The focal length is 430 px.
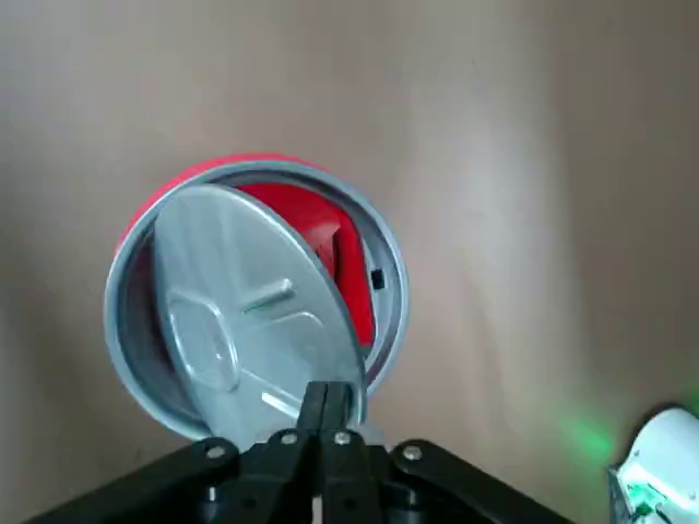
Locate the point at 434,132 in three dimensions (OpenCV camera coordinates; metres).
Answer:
(0.091, -0.149, 0.464)

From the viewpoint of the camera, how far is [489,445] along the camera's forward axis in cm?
55.8

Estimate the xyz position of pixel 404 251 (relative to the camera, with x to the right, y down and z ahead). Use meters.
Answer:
(0.060, -0.018, 0.477)

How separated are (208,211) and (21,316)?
1.082 feet

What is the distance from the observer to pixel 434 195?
0.476 metres

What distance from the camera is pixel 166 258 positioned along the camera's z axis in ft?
0.622

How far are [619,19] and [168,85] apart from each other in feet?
1.724

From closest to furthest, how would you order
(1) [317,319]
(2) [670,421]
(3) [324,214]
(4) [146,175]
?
(1) [317,319] → (3) [324,214] → (4) [146,175] → (2) [670,421]

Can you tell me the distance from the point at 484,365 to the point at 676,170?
1.237 feet

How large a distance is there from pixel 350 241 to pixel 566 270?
413 mm

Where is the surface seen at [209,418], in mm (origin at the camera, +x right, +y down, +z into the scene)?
(-66, 70, 196)

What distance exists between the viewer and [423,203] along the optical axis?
0.474 m

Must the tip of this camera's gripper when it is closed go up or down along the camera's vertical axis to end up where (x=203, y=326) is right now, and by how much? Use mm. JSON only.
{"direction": "up", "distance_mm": 25}

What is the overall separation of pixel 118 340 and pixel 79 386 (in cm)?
27.2

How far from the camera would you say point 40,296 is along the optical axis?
1.259 ft

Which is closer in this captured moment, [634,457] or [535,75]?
[535,75]

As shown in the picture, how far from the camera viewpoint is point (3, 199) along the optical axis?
1.193 ft

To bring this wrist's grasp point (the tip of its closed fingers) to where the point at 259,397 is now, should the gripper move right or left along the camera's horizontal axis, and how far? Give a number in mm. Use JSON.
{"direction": "left", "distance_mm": 30}

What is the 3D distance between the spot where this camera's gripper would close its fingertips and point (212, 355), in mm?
63

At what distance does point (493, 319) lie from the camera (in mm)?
525

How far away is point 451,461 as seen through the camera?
0.101m

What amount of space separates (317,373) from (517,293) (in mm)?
426

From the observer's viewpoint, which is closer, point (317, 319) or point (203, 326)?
point (317, 319)

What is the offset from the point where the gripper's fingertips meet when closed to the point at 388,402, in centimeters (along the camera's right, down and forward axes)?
(5.2, 10.9, 34.7)

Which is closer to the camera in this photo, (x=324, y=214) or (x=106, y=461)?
(x=324, y=214)

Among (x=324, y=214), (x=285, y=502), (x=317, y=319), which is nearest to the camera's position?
(x=285, y=502)

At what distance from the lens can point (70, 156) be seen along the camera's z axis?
1.220 feet
